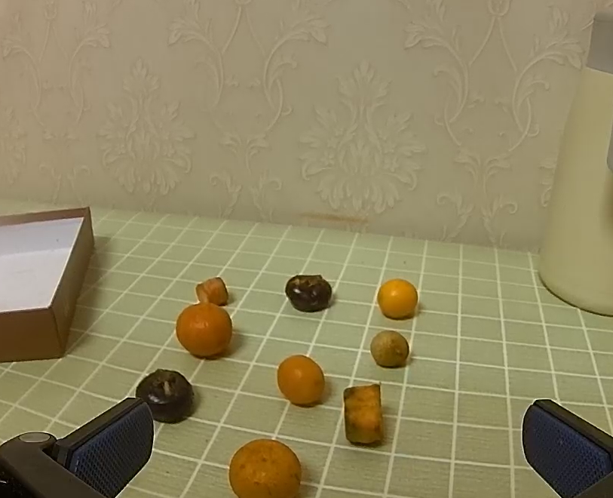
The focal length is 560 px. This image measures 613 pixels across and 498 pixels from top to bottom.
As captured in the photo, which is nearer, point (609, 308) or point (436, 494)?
point (436, 494)

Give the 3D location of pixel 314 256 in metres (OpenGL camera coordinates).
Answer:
(0.008, -0.008, -0.575)

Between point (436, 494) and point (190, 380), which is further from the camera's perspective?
point (190, 380)

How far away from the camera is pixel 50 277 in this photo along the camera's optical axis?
1.754 ft

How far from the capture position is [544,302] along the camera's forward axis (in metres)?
0.491

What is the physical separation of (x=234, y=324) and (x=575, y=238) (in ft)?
1.016

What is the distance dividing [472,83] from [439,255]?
0.605 ft

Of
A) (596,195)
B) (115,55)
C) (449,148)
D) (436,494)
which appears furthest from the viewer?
(115,55)

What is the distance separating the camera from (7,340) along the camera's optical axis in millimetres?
401

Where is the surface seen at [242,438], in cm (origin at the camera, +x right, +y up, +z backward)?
(-4.2, -12.1, -34.9)

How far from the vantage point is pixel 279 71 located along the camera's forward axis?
1.959 feet

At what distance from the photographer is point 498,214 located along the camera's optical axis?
0.602 m

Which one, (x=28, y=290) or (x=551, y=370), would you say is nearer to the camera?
(x=551, y=370)

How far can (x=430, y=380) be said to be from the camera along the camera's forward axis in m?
0.399

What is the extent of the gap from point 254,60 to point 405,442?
17.13 inches

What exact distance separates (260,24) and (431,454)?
18.32 inches

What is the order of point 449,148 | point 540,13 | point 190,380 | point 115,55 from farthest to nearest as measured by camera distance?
point 115,55 → point 449,148 → point 540,13 → point 190,380

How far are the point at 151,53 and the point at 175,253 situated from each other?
242 millimetres

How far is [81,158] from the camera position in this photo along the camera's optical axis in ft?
2.306

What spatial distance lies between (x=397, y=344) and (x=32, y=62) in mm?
596

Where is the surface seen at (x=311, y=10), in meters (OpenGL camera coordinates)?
(0.002, 0.252, -0.560)

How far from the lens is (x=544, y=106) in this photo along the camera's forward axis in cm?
54.0

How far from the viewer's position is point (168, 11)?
595 mm
